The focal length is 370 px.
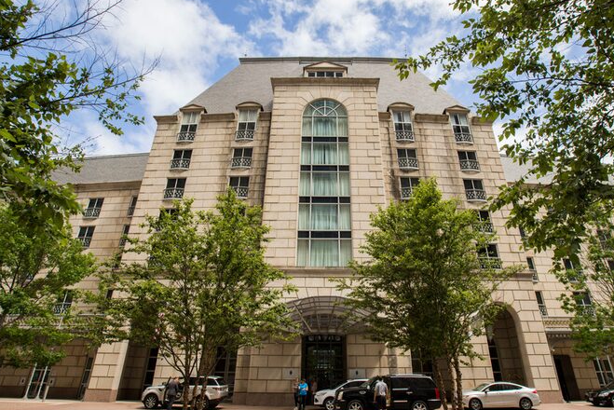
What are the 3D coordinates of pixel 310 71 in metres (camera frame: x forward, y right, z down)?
(31.78, 0.39, -11.39)

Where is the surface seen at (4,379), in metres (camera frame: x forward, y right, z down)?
(27.21, -21.43, 12.42)

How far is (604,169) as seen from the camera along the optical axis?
575cm

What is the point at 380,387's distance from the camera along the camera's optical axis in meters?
14.1

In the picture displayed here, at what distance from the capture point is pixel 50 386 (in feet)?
85.7

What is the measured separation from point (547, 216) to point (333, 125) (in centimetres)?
2319

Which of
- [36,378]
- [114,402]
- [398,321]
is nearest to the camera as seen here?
[398,321]

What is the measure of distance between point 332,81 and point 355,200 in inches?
427

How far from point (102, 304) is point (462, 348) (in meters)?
9.91

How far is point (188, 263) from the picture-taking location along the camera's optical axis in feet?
33.6

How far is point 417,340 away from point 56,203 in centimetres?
965

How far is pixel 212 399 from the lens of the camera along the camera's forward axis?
1861cm

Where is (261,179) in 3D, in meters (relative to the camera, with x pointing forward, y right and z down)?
(27.54, -3.31, -1.89)

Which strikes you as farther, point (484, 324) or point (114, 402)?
point (114, 402)

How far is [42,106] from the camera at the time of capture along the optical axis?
7516 millimetres

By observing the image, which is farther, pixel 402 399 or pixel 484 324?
pixel 402 399

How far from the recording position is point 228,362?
24299 mm

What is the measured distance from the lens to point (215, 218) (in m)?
10.6

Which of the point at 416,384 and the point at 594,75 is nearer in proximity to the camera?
the point at 594,75

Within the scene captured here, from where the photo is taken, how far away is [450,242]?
34.9 feet

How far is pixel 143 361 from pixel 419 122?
26.8 meters

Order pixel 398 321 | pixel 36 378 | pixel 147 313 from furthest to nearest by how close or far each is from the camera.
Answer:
pixel 36 378 > pixel 398 321 > pixel 147 313

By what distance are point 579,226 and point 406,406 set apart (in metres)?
13.4
